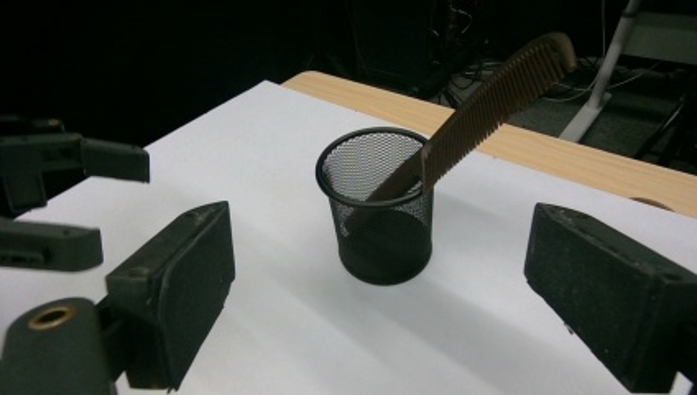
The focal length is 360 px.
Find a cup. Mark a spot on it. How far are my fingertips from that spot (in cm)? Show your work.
Where the fingertips would meet: at (375, 217), depth: about 11.2 cm
Cup: at (385, 247), depth: about 26.3 cm
Forward = object depth - fingertip depth = 26.3 - 11.2 = 15.1 cm
Right of the fingertips: about 1.9 cm
Down from the fingertips: about 3.1 cm
Distance = sqrt(forward^2 + right^2 + down^2) = sqrt(15.1^2 + 1.9^2 + 3.1^2) = 15.5 cm
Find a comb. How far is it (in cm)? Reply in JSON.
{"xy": [536, 68], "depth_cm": 17.5}
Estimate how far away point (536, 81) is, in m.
0.171
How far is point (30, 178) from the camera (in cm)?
21.4
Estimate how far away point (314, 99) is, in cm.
53.3
